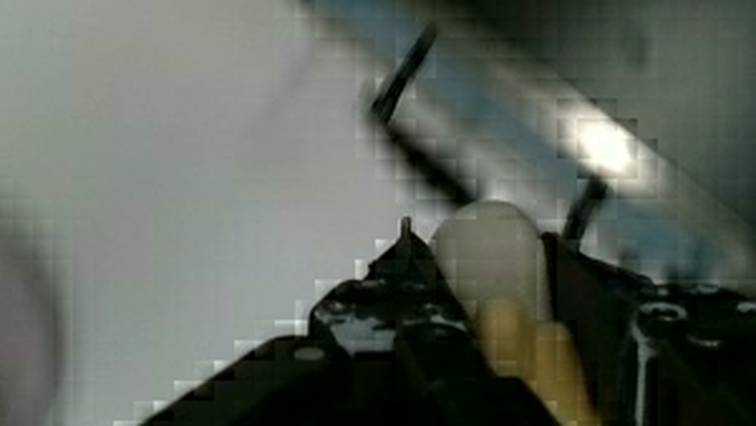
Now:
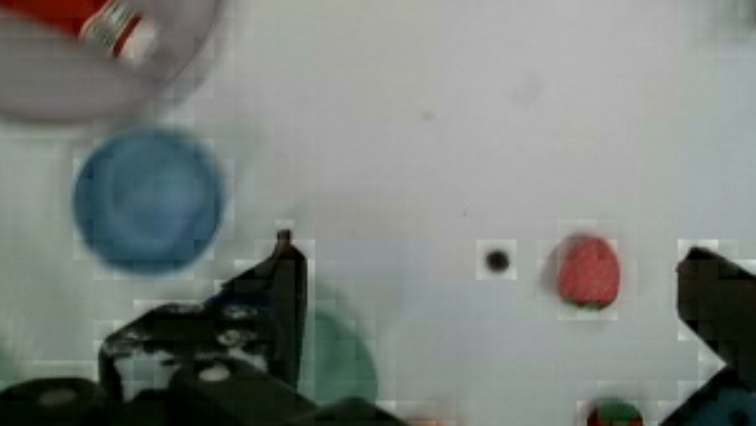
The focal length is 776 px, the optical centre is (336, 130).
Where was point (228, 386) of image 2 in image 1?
on the gripper
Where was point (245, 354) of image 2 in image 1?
on the gripper
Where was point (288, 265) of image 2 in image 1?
on the gripper
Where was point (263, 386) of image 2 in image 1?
on the gripper
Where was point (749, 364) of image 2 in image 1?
on the gripper
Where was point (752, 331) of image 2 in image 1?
on the gripper
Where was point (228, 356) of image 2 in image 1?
on the gripper
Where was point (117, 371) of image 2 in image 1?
on the gripper
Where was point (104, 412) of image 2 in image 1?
on the gripper
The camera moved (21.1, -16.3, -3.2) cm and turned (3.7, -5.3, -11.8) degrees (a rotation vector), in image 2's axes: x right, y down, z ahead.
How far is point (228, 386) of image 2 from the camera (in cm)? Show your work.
In image 1: it moves with the camera, so can't triangulate
Depth: about 9.9 cm
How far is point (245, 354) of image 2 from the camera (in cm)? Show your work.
In image 1: it moves with the camera, so can't triangulate
Depth: about 11.1 cm
